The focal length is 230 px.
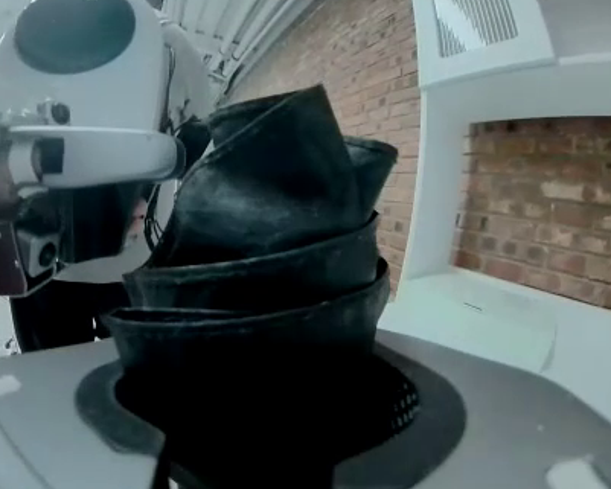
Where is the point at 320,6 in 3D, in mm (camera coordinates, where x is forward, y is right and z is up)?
(1177, 186, 1702)

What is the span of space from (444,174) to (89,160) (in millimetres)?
693

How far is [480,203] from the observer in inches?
24.93

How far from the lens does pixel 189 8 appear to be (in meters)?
1.50

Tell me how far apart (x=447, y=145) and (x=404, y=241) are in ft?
1.32

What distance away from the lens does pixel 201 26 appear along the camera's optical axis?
6.015ft

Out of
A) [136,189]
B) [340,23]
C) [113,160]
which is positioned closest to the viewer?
[113,160]

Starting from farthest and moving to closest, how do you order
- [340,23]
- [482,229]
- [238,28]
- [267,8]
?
[238,28]
[267,8]
[340,23]
[482,229]

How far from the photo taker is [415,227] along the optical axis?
516 millimetres

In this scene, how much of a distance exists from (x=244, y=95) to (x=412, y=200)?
2631mm

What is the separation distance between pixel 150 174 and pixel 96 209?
0.05 m

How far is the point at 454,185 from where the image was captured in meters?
0.61

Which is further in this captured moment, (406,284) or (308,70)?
(308,70)

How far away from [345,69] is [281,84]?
0.84 metres

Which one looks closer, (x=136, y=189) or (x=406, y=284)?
(x=136, y=189)

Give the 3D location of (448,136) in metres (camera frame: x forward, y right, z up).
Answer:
(0.551, 0.401, 0.280)

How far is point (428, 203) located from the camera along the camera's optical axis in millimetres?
531

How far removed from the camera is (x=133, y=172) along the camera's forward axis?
9.7 centimetres

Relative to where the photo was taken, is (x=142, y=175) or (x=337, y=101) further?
(x=337, y=101)

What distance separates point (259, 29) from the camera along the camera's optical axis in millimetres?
1568

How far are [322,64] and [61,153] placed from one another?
1612 millimetres

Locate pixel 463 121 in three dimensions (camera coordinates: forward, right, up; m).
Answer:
(0.583, 0.492, 0.351)

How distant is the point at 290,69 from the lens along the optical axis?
1.55 meters
